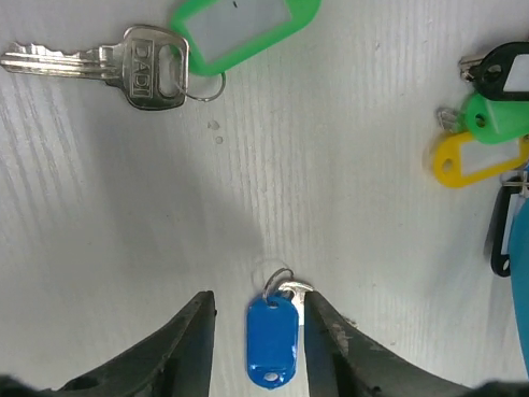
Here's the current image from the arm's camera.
Reading the photo row by row from the top, which of the blue tag at x=272, y=320 or the silver key at x=126, y=65 would you reach first? Answer: The silver key.
If a laser pointer's dot moved from the blue tag at x=272, y=320 to the silver key at x=126, y=65 on a screen displaying this picture, would it travel left or right? Answer: Left.
If the arm slides the silver key at x=126, y=65 to the left in the image, does that move it away from or toward the blue tag at x=272, y=320? Answer: Away from.
